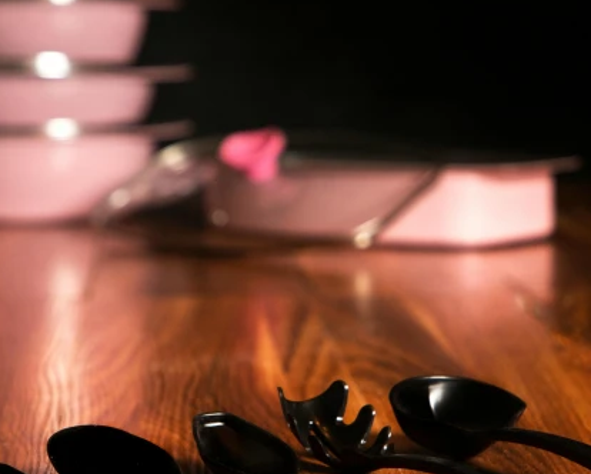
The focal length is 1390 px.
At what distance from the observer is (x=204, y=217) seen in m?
1.83

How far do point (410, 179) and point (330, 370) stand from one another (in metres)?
0.58

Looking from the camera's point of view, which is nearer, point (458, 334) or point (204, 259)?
point (458, 334)

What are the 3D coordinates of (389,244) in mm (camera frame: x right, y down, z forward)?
(111, 9, 1656)

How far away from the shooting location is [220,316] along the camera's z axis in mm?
1257

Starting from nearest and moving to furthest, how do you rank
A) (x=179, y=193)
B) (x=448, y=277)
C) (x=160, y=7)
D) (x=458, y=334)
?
(x=458, y=334), (x=448, y=277), (x=179, y=193), (x=160, y=7)

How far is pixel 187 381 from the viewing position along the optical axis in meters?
1.00

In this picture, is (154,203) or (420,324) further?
(154,203)

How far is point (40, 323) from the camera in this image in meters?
1.22

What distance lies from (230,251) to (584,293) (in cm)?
45

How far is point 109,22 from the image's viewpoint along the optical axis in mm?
1874

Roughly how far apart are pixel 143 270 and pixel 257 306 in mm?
252

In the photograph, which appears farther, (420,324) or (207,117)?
(207,117)

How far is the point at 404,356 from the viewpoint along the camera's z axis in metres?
1.10

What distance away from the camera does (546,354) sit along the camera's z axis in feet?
3.63

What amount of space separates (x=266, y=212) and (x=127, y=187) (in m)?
0.19

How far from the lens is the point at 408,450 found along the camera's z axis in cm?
83

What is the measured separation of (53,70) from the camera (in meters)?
1.82

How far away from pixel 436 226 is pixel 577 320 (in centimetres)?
41

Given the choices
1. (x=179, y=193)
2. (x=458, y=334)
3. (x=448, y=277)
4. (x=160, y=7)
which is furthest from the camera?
(x=160, y=7)

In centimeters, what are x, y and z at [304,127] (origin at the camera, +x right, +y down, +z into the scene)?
(2, -18, 233)

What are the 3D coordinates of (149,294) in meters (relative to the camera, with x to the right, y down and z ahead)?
(-0.14, 0.06, 1.37)

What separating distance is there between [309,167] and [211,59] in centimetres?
74
